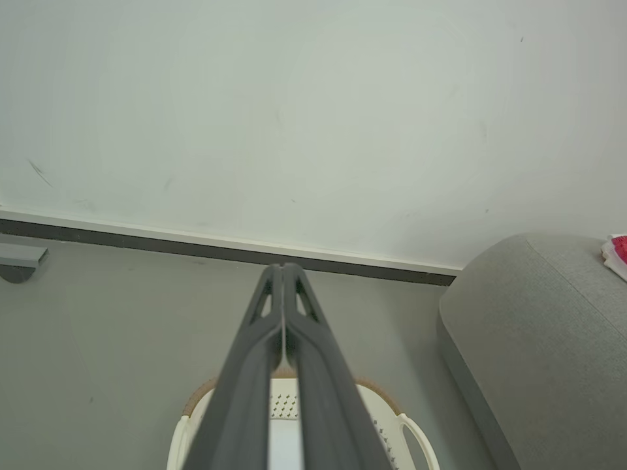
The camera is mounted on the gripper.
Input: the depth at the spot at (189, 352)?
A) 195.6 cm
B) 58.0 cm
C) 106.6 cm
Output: B
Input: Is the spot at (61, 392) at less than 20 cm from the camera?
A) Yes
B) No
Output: B
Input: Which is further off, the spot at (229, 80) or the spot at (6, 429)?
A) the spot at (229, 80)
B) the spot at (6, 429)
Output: A
